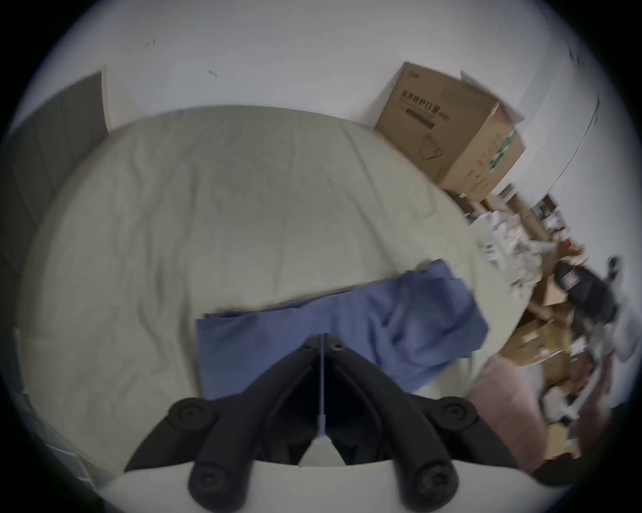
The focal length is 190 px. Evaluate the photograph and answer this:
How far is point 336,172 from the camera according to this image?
0.45 m

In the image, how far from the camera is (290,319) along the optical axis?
0.21m

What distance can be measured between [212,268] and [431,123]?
3.202 ft

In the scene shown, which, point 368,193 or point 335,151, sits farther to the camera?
point 335,151

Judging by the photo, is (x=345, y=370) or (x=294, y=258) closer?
(x=345, y=370)

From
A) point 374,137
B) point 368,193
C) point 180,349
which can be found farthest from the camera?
point 374,137

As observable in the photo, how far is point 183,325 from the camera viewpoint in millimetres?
178

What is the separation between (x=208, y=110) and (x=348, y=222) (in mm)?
807

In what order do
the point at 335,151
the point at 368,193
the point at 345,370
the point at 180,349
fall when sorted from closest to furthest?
the point at 345,370
the point at 180,349
the point at 368,193
the point at 335,151

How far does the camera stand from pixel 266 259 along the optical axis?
0.856 feet

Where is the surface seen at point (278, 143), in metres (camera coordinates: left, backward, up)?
(0.122, -0.474, 0.327)

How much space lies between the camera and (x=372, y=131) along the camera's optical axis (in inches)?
35.26

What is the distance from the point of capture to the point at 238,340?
182 millimetres

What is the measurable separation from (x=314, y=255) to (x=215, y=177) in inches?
10.38

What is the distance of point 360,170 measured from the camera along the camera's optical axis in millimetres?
502

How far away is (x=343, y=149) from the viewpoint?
1.860 ft

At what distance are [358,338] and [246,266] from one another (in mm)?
176

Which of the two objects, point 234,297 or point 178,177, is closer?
point 234,297

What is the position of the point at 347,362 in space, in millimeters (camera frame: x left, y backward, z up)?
(-11, -73, -45)

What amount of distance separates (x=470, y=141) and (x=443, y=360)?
2.493 ft

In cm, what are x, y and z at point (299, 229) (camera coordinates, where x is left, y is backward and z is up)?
(3.5, -30.8, 4.6)

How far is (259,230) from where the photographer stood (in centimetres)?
28.5

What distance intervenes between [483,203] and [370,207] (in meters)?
1.01
